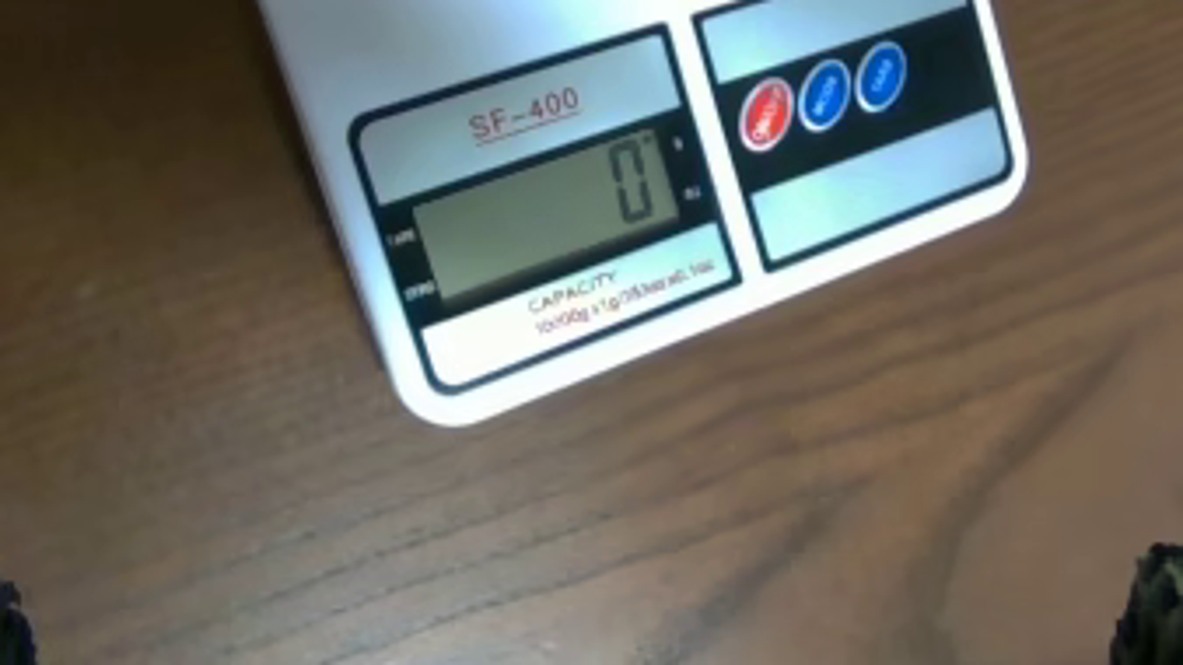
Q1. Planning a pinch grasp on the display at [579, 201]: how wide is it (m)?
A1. Close to 0.018 m.

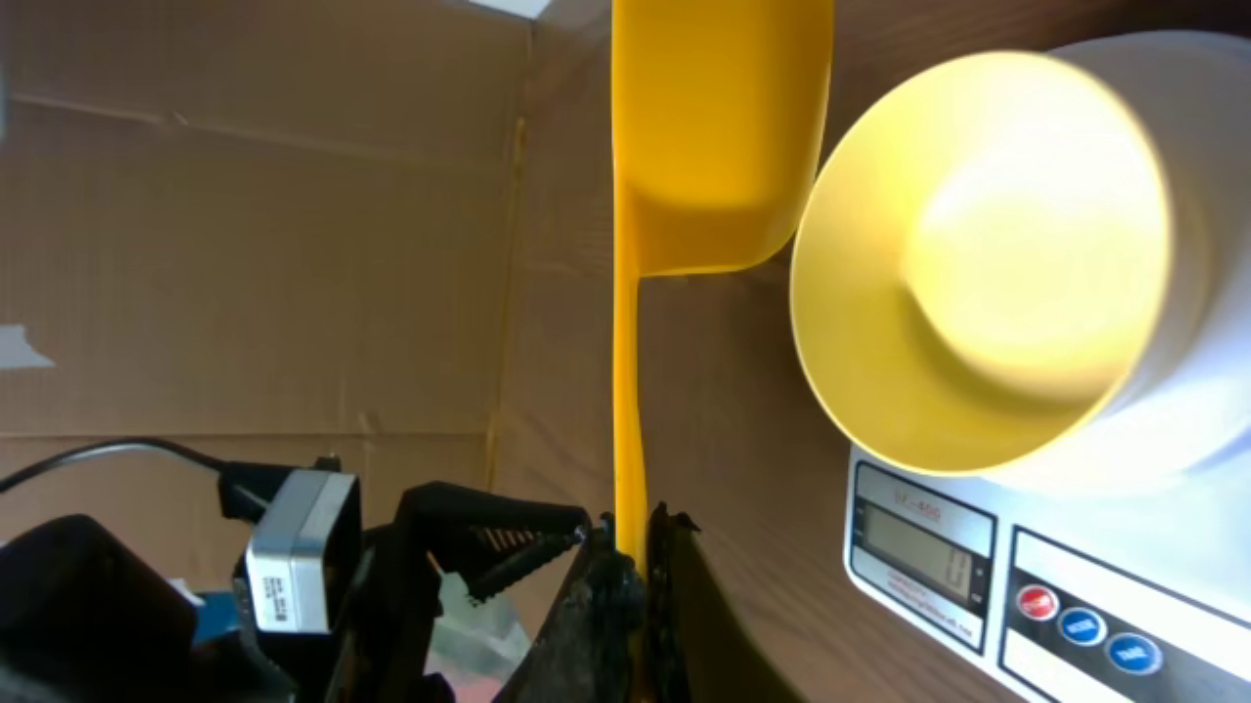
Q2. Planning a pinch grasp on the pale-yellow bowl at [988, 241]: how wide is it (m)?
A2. Close to 0.116 m.

